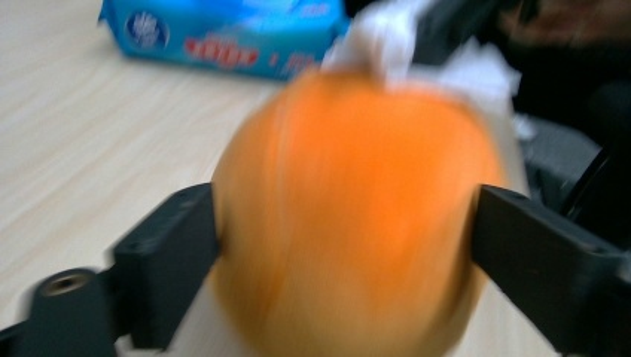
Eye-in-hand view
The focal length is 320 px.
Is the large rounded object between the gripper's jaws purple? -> No, it's orange.
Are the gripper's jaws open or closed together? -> The gripper's jaws are open, with a wide gap between them.
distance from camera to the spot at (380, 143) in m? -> 0.094 metres.
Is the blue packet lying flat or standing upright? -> The blue packet is lying flat on the surface.
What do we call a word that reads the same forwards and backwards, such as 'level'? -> A word that reads the same in both directions is called a palindrome.
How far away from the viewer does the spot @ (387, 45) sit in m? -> 0.100 metres.
